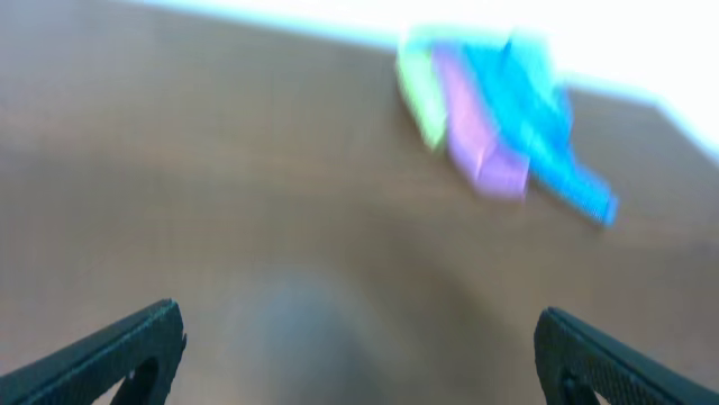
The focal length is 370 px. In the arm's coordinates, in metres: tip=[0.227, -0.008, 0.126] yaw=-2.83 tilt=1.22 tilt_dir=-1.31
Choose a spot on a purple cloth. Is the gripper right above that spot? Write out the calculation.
Purple cloth: pixel (495, 168)
Going straight down, the gripper lands: below the image
Offset right in the image ≈ 0.159 m
Offset up in the image ≈ 0.243 m
Image right, in the arm's axes = (cos(yaw), sin(yaw)) = (cos(-2.83), sin(-2.83)) = (-0.952, -0.307)
Image up, in the arm's axes = (-sin(yaw), cos(yaw)) = (0.307, -0.952)
Move = offset right * image right + offset up * image up = 0.159 * (-0.952, -0.307) + 0.243 * (0.307, -0.952) = (-0.077, -0.280) m
Goal = tip + move = (0.227, -0.008) + (-0.077, -0.280) = (0.150, -0.288) m
Distance to move = sqrt((-0.077)^2 + (-0.280)^2) = 0.290 m
Lined up (within 0.02 m)? 0.290 >= 0.02, so no
